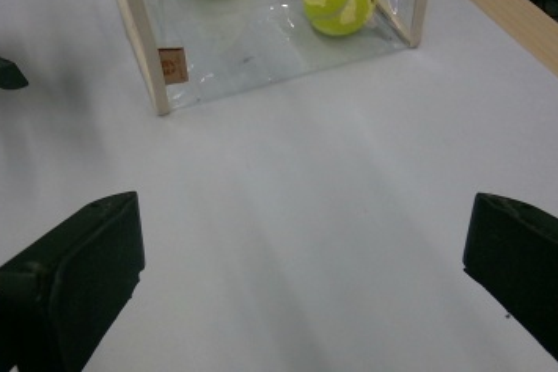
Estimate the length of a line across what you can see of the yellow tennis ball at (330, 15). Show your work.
Real size ≈ 6.0 cm
Endpoints: (307, 15), (371, 15)
Apparent size = 371 - 307 = 64 px
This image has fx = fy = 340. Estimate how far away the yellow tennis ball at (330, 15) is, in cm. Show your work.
Depth = focal length * real size / apparent size = 340 * 6.0 / 64 = 31.9 cm
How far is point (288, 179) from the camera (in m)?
0.252
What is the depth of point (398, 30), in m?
0.333
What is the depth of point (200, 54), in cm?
31.2
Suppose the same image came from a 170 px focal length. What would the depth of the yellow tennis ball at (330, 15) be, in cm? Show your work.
Depth = focal length * real size / apparent size = 170 * 6.0 / 64 = 15.9 cm
